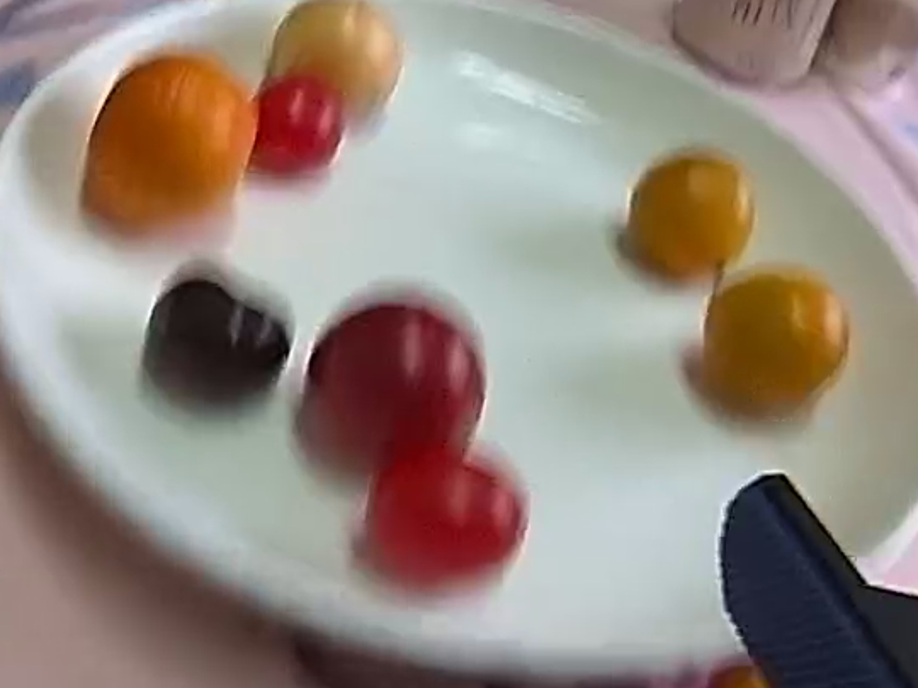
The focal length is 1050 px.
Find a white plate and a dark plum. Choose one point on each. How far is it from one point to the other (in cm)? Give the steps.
White plate: at (512, 145), depth ≈ 34.1 cm
Dark plum: at (218, 344), depth ≈ 22.5 cm
Gap in the image plane ≈ 9.9 cm
Depth gap = 34.1 - 22.5 = 11.6 cm
Straight-line distance = √(gap in the image plane² + depth gap²) = √(9.9² + 11.6²) = 15.3 cm
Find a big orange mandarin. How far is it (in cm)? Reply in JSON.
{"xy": [172, 140], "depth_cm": 26.8}
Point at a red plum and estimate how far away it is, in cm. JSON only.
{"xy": [396, 383], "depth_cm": 21.2}
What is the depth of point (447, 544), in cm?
19.1
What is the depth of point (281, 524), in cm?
21.4
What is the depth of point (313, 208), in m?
0.302
